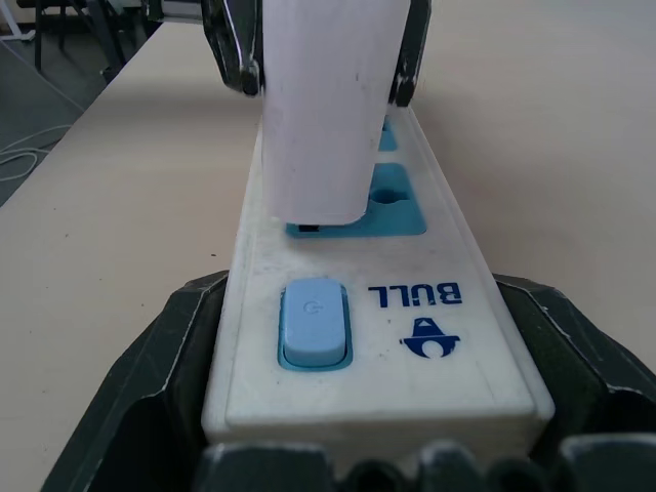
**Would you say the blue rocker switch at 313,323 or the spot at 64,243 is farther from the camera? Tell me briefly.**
Probably the spot at 64,243.

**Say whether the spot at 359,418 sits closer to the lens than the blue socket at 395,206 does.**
yep

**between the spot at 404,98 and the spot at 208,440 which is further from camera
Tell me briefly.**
The spot at 404,98, I'd say.

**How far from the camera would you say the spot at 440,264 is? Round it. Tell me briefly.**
Roughly 8 cm.

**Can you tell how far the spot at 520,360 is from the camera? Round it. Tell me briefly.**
It's 7 cm away.

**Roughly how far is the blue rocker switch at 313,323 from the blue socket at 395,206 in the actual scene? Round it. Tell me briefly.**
About 4 cm.

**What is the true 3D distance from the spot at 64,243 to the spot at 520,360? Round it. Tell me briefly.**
The distance is about 16 cm.

